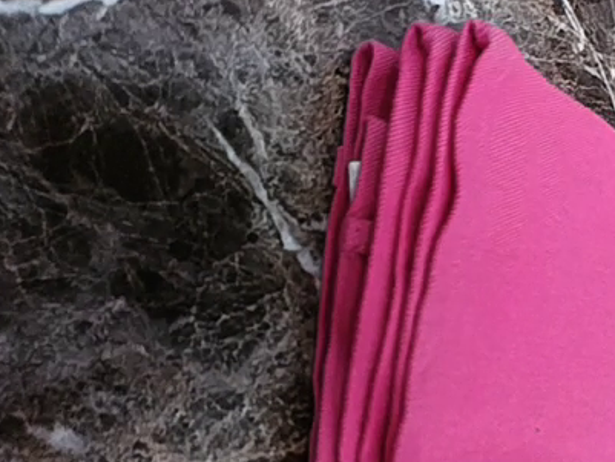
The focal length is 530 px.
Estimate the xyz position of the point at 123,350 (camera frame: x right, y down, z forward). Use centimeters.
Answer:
(-4.7, 3.0, 12.7)

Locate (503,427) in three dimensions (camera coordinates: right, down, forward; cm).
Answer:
(7.4, 7.5, 18.1)

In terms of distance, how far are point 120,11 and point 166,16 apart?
0.014m

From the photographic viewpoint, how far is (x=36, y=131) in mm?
119

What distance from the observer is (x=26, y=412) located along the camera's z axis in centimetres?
11.2

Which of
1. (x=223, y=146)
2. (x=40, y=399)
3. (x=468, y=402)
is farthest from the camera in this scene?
(x=468, y=402)

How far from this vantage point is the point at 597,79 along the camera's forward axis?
0.267 meters

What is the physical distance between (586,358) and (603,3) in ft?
0.759

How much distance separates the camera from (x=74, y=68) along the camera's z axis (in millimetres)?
124

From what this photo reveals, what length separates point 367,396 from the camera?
0.141 meters

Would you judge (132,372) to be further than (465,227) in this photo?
No

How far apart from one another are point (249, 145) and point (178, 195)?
0.026m

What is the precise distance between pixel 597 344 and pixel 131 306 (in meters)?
0.207

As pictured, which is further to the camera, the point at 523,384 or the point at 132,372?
the point at 523,384

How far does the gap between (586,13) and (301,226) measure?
243 millimetres

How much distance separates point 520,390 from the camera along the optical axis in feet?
0.611

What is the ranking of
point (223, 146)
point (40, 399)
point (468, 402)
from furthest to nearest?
point (468, 402), point (223, 146), point (40, 399)

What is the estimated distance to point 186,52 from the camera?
14.1 centimetres

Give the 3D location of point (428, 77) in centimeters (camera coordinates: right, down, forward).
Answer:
(3.5, -4.6, 14.9)

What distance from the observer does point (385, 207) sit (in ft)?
0.477

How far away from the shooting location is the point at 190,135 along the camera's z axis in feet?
0.462

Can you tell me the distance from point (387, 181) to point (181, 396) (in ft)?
0.267

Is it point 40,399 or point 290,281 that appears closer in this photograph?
point 40,399
